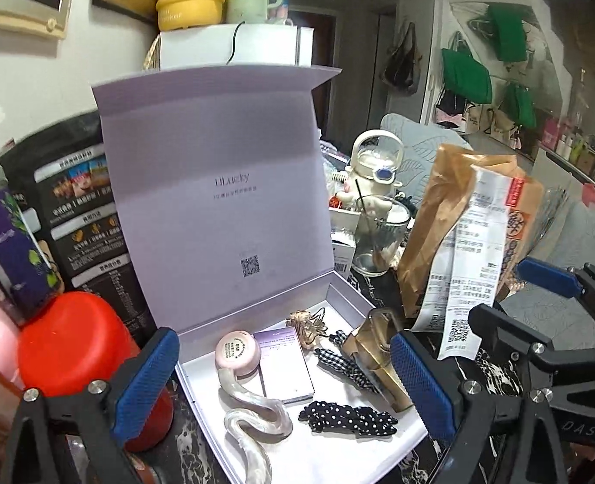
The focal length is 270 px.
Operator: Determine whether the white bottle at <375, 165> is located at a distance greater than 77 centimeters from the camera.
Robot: No
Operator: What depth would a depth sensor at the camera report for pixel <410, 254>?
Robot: 36.9 centimeters
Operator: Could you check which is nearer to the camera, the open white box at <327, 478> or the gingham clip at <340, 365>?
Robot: The open white box
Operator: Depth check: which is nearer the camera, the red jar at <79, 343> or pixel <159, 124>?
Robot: The red jar at <79, 343>
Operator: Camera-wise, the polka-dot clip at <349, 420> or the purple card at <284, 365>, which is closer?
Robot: The polka-dot clip
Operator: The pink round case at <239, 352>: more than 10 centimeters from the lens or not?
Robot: Yes
